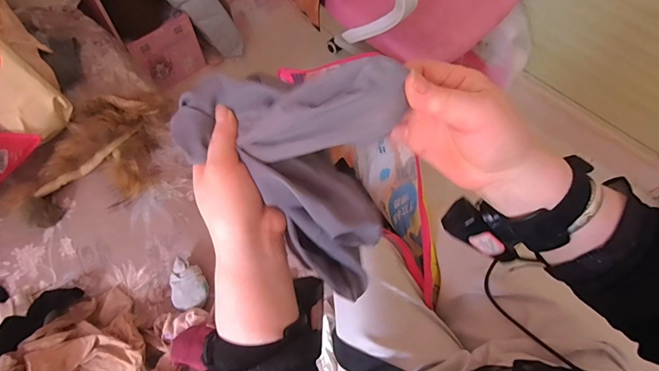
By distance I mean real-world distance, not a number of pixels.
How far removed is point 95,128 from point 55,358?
397mm

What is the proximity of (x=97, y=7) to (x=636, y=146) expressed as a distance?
1586mm

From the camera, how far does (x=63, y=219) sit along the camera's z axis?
64.7 cm

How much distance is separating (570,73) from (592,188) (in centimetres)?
103.1

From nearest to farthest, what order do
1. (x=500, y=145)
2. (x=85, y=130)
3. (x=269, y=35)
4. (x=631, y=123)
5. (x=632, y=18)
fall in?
(x=500, y=145) → (x=632, y=18) → (x=85, y=130) → (x=631, y=123) → (x=269, y=35)

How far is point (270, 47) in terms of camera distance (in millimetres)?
1596

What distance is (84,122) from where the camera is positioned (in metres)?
0.646

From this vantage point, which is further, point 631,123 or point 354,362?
point 631,123

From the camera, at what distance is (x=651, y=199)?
1123 mm

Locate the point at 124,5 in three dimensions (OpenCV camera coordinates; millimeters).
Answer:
(-588, -515, 1016)

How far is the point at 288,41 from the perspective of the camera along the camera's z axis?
1630 mm

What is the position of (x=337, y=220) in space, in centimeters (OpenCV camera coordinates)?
(0.6, 2.6, 26.8)

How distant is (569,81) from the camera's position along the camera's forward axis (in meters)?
1.115

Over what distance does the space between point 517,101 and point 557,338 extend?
95.6cm

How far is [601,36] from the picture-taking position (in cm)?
99.7

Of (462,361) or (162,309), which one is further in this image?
(162,309)

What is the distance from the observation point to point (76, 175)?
670 millimetres

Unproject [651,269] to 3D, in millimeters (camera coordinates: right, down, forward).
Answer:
(243, 63, 282)

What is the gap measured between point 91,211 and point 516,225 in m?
0.691

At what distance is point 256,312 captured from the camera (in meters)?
0.254

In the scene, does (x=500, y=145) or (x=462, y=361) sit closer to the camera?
(x=500, y=145)

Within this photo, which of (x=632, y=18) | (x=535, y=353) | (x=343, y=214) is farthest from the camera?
(x=632, y=18)

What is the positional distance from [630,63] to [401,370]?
1.052 metres
